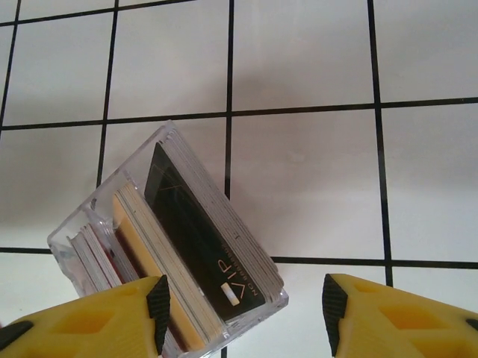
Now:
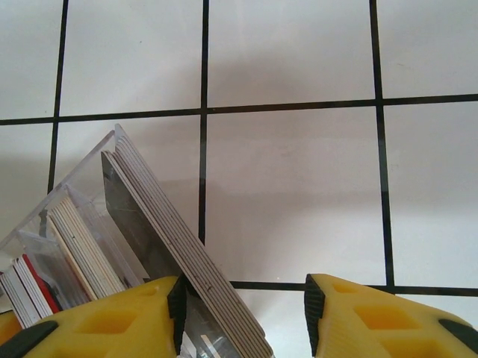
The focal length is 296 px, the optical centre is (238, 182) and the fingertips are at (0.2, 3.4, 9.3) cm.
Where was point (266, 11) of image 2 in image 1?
[279, 30]
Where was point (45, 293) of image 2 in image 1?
[108, 255]
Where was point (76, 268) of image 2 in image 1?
[136, 236]
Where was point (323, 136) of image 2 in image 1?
[329, 134]
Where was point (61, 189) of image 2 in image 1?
[120, 173]
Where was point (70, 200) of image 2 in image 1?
[131, 181]
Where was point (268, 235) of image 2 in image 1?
[282, 217]
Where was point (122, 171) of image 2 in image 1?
[175, 158]
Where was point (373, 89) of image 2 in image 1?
[373, 95]
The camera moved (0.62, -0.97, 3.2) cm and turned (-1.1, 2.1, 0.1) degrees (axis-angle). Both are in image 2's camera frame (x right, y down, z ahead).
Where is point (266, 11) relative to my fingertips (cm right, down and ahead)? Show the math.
Same point in image 1: (279, 30)
Lens distortion: small
With the camera's turn undone = (279, 30) rotated by (1.1, -2.1, -0.1) degrees = (268, 23)
Disparity in y = 23 - 11 = 12 px
Pixels from centre = 23 - 182 = -159 px
Depth = (focal length * move down - pixels from centre * move ahead) / disparity = (296 * (-0.97) - (-159) * 3.2) / 12 = (-287.12 - (-508.8)) / 12 = 221.68 / 12 = 18.5 cm
Right of the camera = (x - centre x) * depth / focal length = (266 - 238) * 18.5 / 296 = 1.8 cm
Down from the camera = (y - centre y) * depth / focal length = (11 - 182) * 18.5 / 296 = -10.7 cm
Offset = (right, down, depth) - fingertips = (1.8, -10.7, 18.5) - (0.2, 3.4, 9.3) = (1.6, -14.1, 9.2) cm
Between the fingers? no
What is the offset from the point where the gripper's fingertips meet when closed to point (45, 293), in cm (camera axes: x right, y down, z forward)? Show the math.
Same point in image 1: (108, 255)
Lens distortion: small
With the camera's turn undone = (108, 255) rotated by (1.1, -2.1, -0.1) degrees = (96, 250)
Disparity in x = 96 - 45 = 51 px
Pixels from centre = 96 - 238 = -142 px
Depth = (focal length * move right - pixels from centre * move ahead) / disparity = (296 * 0.62 - (-142) * 3.2) / 51 = (183.52 - (-454.4)) / 51 = 637.92 / 51 = 12.5 cm
Right of the camera ~ -8.3 cm
Down from the camera ~ 4.8 cm
Offset = (right, down, depth) - fingertips = (-8.3, 4.8, 12.5) - (0.2, 3.4, 9.3) = (-8.5, 1.4, 3.2) cm
Between the fingers? no
